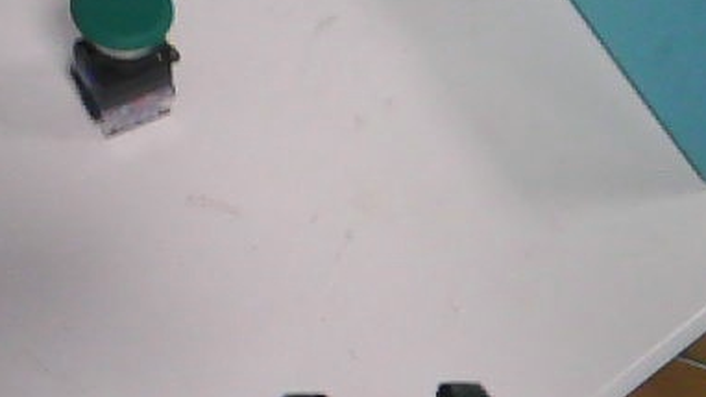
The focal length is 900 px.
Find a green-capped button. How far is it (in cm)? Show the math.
Pixel: (121, 8)
Edges: (71, 7), (172, 7)
Size in pixels = 172 - 71 = 101 px
Physical size ≈ 3.8 cm
Depth = focal length * physical size / size in pixels = 900 * 3.8 / 101 = 33.9 cm
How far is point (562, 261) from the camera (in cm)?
45.1
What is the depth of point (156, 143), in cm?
42.1
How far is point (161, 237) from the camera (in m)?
0.406
